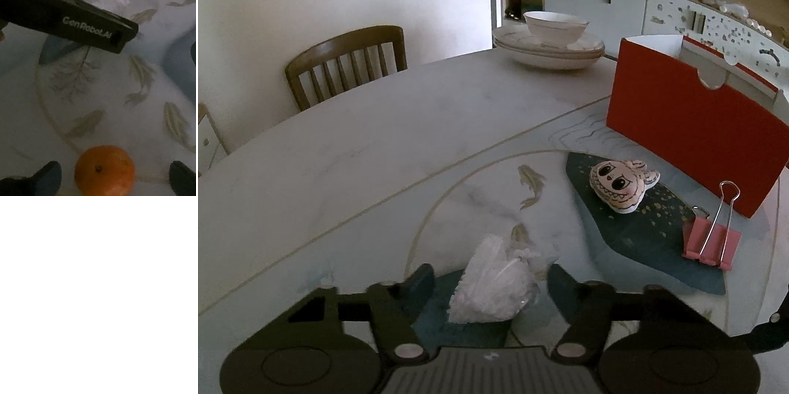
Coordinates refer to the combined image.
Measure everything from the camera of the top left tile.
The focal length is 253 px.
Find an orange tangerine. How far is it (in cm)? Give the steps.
Location: (104, 173)
Edges: (74, 174), (135, 174)
Apparent span = 135 - 74 = 61 px
Physical span ~ 3.7 cm
Depth = focal length * physical span / apparent span = 253 * 3.7 / 61 = 15.3 cm
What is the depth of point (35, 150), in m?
0.186
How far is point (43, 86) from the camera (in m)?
0.218
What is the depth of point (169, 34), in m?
0.235
